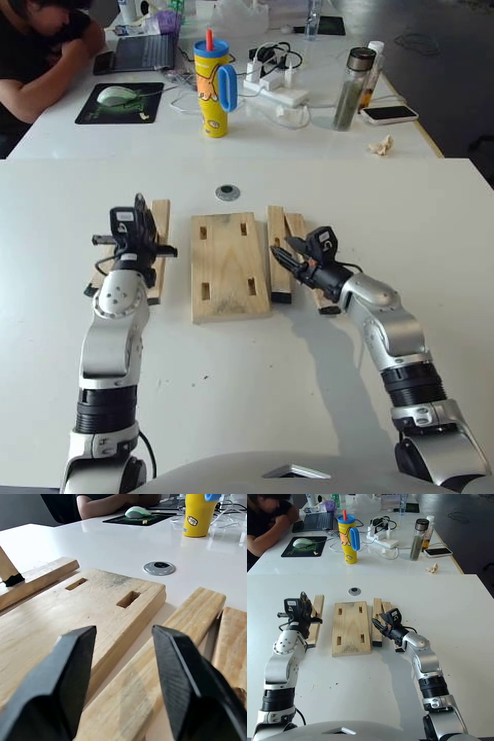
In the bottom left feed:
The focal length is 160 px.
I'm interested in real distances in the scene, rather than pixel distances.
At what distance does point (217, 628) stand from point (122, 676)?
111 millimetres

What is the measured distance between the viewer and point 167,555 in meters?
0.360

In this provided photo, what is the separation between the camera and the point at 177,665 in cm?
6.5

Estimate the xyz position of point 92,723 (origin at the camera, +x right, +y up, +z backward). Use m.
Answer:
(-0.018, -0.064, -0.091)

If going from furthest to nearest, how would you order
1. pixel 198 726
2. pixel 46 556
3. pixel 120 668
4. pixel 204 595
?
1. pixel 46 556
2. pixel 204 595
3. pixel 120 668
4. pixel 198 726

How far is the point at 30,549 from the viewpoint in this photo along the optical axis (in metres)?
0.455

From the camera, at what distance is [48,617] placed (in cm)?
16.4

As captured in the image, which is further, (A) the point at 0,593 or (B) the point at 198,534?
(B) the point at 198,534

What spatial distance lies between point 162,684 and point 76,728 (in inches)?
1.88

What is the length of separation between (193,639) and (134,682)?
0.066 m

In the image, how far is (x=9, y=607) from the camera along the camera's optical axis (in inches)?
8.77

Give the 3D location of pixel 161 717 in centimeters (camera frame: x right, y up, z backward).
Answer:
(2.7, -7.1, -10.9)

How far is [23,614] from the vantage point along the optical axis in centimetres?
17.2

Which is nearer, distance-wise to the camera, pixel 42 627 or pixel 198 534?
pixel 42 627

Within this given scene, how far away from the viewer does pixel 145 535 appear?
0.508 m

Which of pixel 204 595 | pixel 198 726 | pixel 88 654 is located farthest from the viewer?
pixel 204 595

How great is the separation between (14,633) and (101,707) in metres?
0.114

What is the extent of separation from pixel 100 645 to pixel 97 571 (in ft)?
0.505

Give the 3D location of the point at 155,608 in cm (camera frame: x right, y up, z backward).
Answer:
(3.9, 1.0, -19.2)

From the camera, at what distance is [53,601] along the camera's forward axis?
18.8 cm

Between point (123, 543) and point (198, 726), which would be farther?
point (123, 543)

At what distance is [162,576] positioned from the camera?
28.0 cm

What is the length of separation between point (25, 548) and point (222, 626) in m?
0.541
